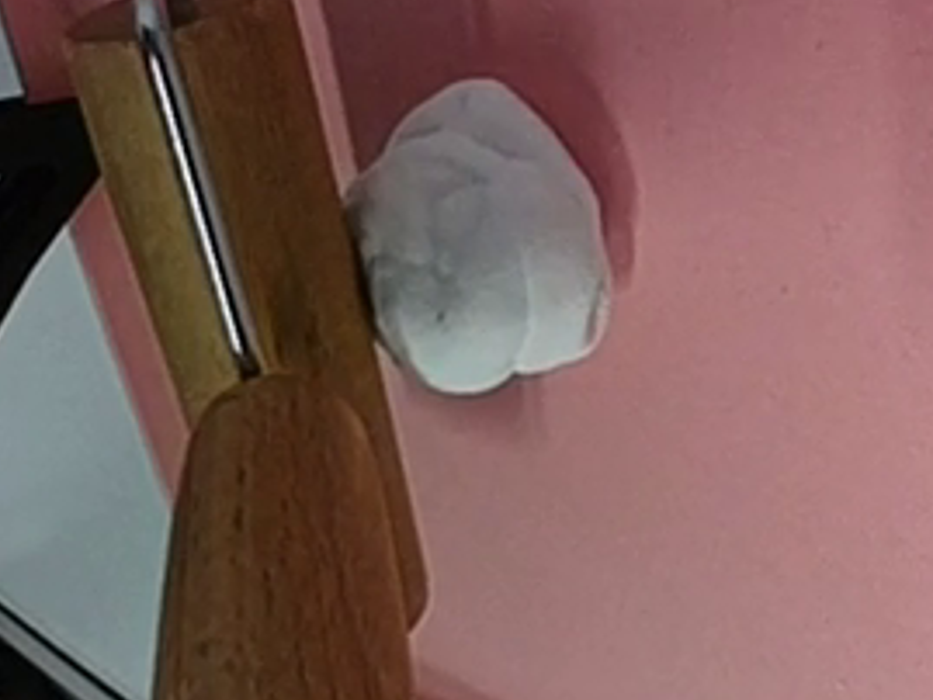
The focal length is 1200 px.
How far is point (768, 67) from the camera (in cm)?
13.8
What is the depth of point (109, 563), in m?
0.41
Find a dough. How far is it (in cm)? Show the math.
Pixel: (469, 233)
Opposite edges: (444, 92), (515, 374)
Apparent span = √((515 − 444)² + (374 − 92)²) = 291 px
Actual span ≈ 4.1 cm
Distance = focal length × actual span / apparent span = 1200 × 4.1 / 291 = 16.9 cm
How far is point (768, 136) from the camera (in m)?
0.14
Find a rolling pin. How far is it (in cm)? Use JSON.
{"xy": [261, 570], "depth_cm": 11.4}
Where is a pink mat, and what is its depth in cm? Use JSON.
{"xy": [813, 46], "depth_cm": 13.2}
